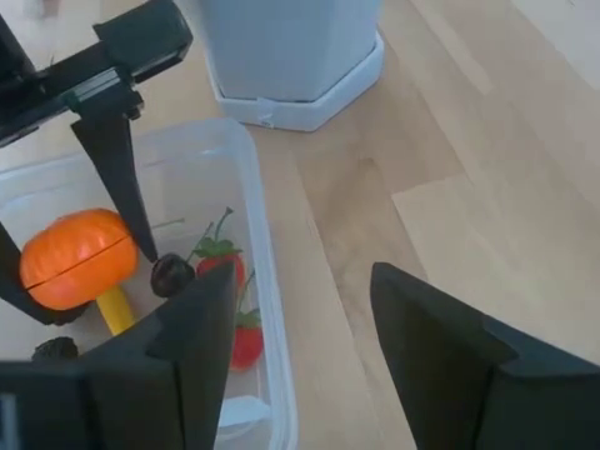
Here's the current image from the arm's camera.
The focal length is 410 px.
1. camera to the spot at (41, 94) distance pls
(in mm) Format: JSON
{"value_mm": 147}
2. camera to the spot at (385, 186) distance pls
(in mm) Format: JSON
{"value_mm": 251}
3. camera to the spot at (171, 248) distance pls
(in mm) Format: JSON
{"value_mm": 245}
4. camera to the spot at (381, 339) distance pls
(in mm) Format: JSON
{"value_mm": 102}
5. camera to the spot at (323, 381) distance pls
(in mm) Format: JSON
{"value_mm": 202}
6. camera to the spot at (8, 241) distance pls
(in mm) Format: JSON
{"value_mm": 168}
